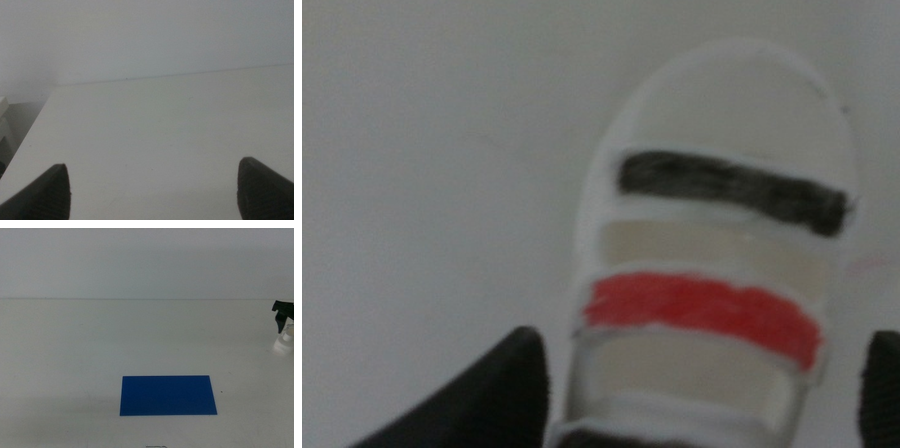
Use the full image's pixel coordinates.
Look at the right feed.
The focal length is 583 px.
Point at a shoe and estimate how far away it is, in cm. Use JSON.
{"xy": [712, 243], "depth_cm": 11.2}
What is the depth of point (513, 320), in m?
0.15
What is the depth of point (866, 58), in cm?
14.3
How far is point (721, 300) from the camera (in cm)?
10.7
